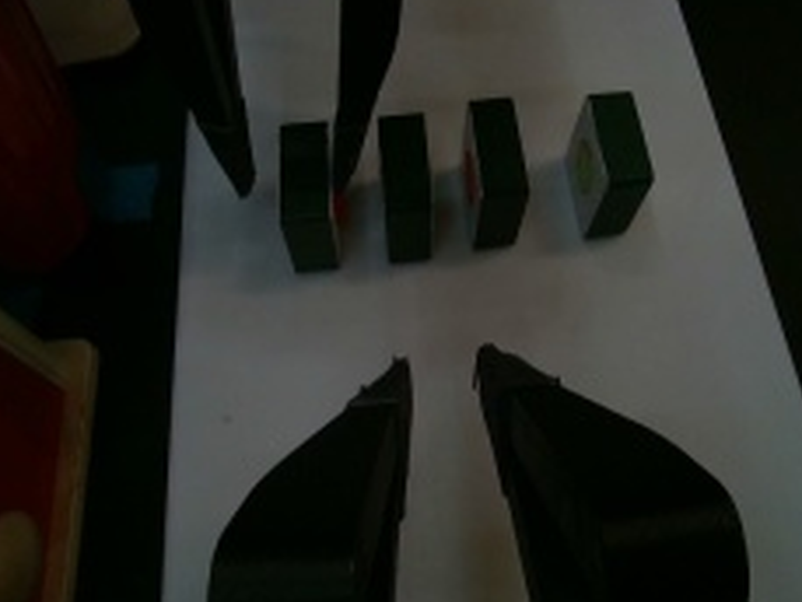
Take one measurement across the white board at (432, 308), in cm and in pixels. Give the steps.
Actual span ≈ 24.7 cm
Endpoints: (180, 308), (772, 308)
Apparent span = 772 - 180 = 592 px
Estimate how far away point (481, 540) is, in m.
0.20
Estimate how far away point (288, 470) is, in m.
0.09
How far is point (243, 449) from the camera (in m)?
0.20
